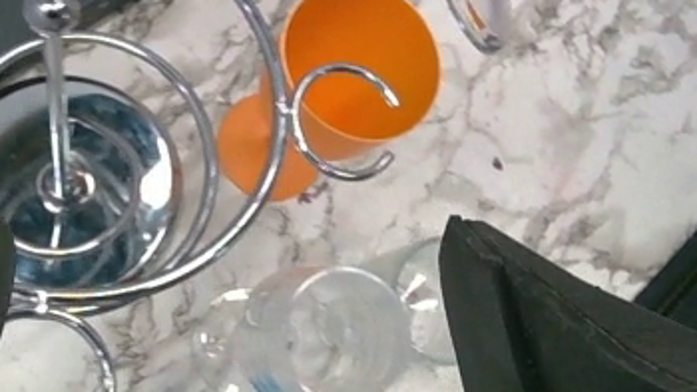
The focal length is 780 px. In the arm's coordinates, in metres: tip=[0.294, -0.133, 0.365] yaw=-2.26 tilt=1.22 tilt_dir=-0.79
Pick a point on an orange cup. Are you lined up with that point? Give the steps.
Orange cup: pixel (357, 20)
Where the gripper would land if lowered vertically: (158, 301)
Gap right in the picture ≈ 0.114 m
Gap up in the picture ≈ 0.164 m
Picture right, in the arm's axes = (cos(yaw), sin(yaw)) = (cos(-2.26), sin(-2.26)) = (-0.636, -0.772)
Picture up, in the arm's axes = (-sin(yaw), cos(yaw)) = (0.772, -0.636)
Move = gap right × picture right + gap up × picture up = 0.114 × (-0.636, -0.772) + 0.164 × (0.772, -0.636) = (0.054, -0.192) m
New position = tip + move = (0.294, -0.133) + (0.054, -0.192) = (0.348, -0.325) m
Distance to move = √(0.054² + (-0.192)²) = 0.199 m
Lined up (within 0.02 m)? 0.199 ≥ 0.02, so no
